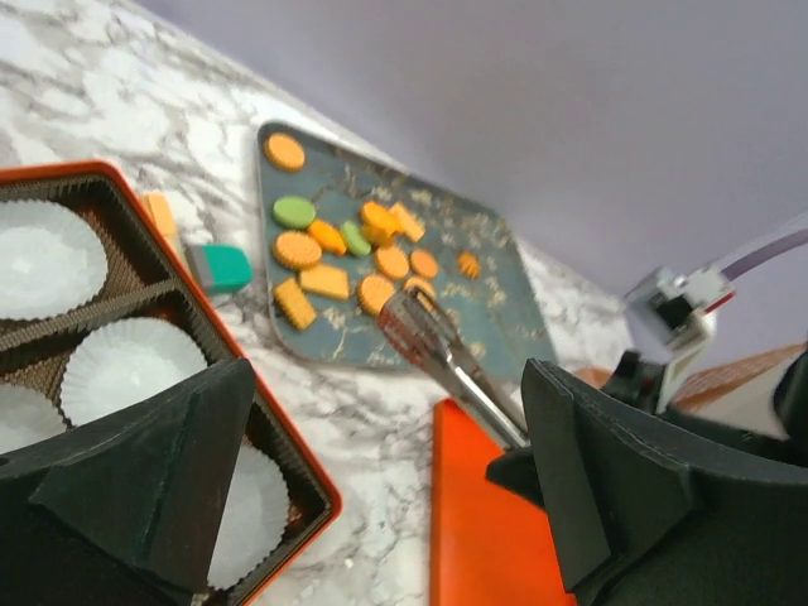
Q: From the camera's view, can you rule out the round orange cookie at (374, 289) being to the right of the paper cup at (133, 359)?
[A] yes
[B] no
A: [B]
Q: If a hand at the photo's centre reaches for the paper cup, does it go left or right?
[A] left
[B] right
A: [A]
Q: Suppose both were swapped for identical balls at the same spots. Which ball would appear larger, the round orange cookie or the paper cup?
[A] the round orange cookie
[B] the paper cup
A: [B]
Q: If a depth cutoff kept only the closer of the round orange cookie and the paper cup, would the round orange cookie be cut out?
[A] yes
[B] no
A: [A]
